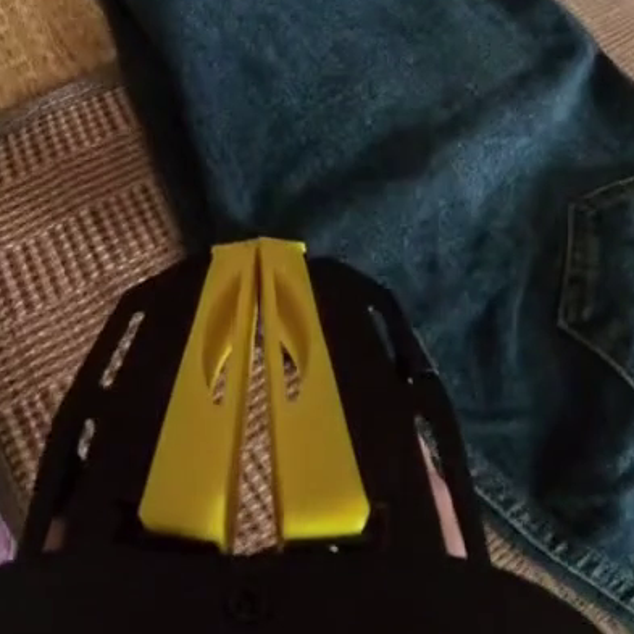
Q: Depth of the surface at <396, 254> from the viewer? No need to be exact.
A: 28 centimeters
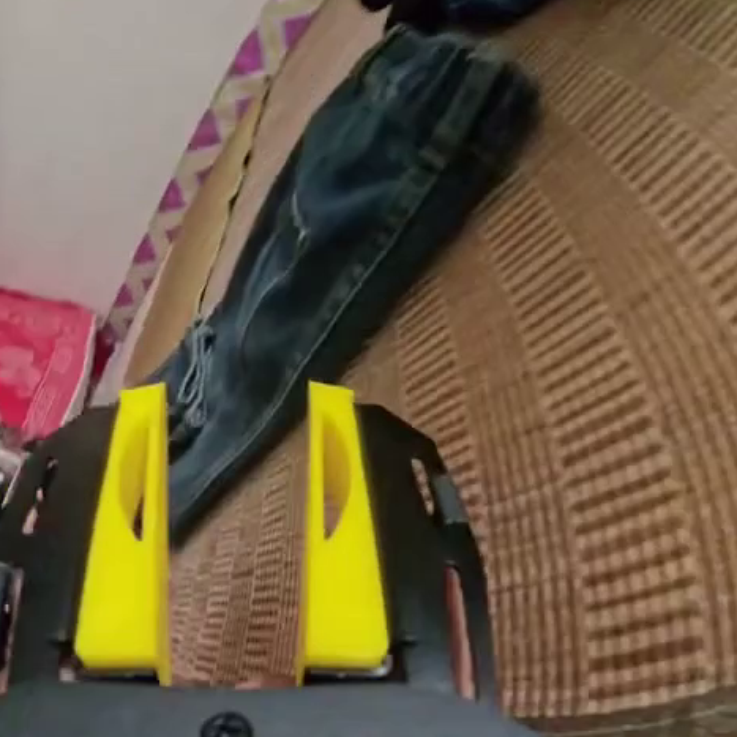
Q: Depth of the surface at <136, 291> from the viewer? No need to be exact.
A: 315 centimeters
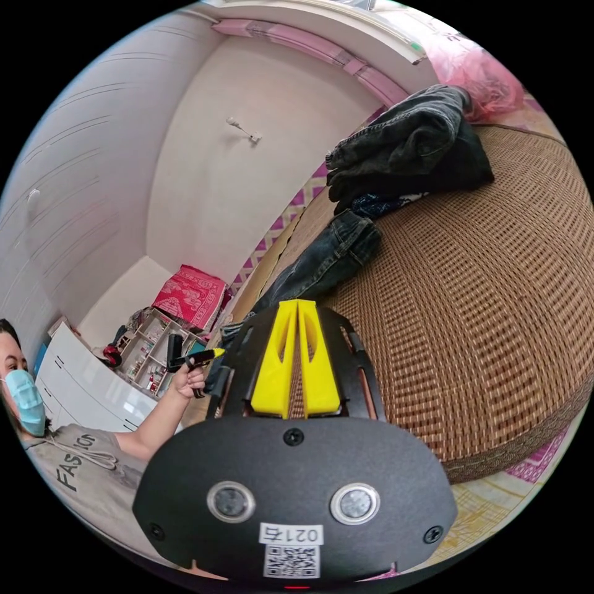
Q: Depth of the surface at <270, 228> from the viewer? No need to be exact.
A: 266 centimeters
